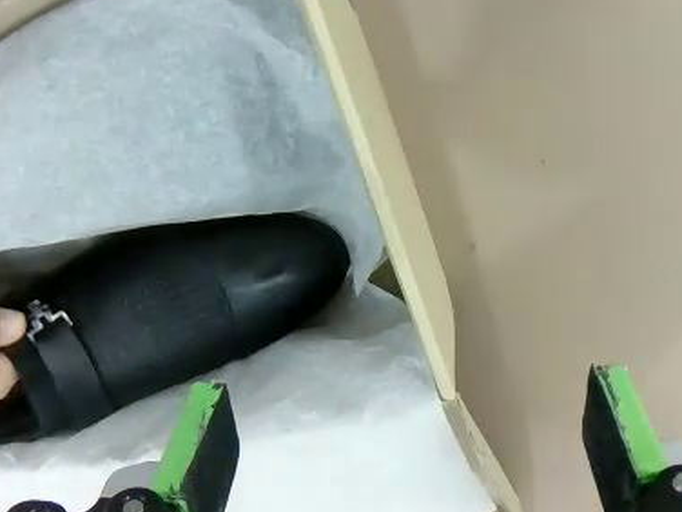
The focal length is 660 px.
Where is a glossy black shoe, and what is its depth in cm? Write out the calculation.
Position in the image: (164, 304)
Opposite edges: (99, 245), (163, 390)
Size in the image = sqrt((163 - 99)^2 + (390 - 245)^2) = 158 px
Actual size ≈ 7.3 cm
Distance = focal length * actual size / size in the image = 660 * 7.3 / 158 = 30.5 cm
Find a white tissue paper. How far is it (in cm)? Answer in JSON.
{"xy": [352, 480], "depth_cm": 27.0}
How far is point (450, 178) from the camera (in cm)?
33.6
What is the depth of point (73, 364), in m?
0.277
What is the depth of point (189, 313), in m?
0.278
